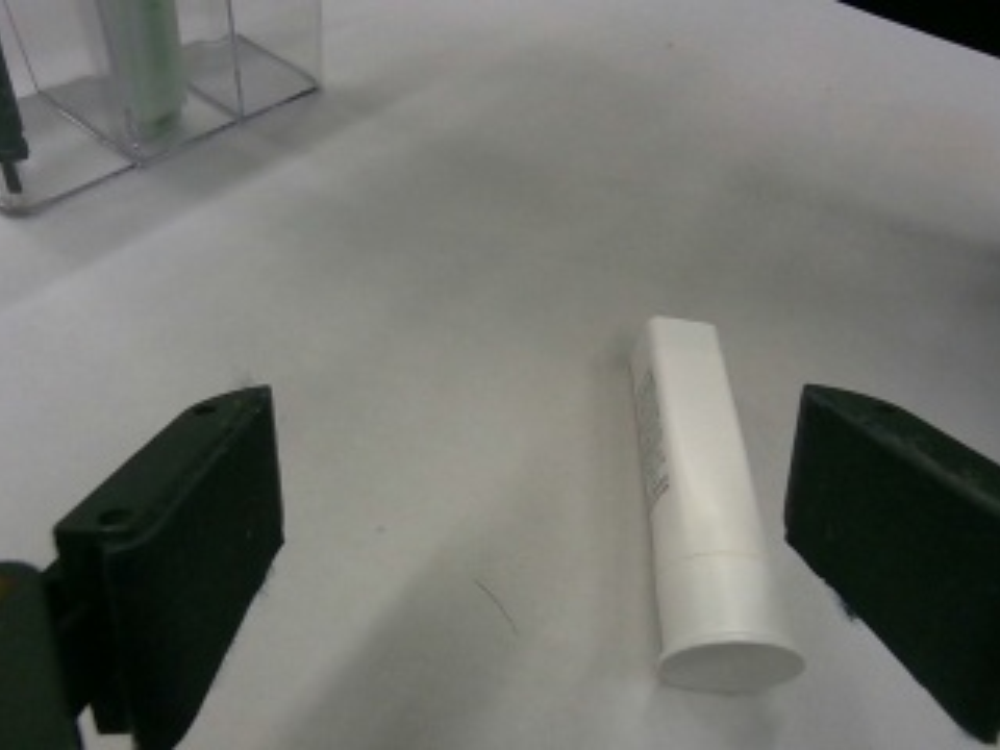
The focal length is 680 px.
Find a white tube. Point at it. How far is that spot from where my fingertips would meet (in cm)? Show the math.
Where the fingertips would meet: at (538, 420), depth ≈ 11.4 cm
White tube: at (726, 645), depth ≈ 12.2 cm
Ahead = object depth - fingertip depth = 12.2 - 11.4 = 0.8 cm
Right of the fingertips ≈ 3.5 cm
Down from the fingertips ≈ 4.1 cm
Straight-line distance = √(ahead² + right² + down²) = √(0.8² + 3.5² + 4.1²) = 5.4 cm
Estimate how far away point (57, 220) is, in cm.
19.9
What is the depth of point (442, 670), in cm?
13.4
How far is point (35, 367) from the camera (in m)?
0.17
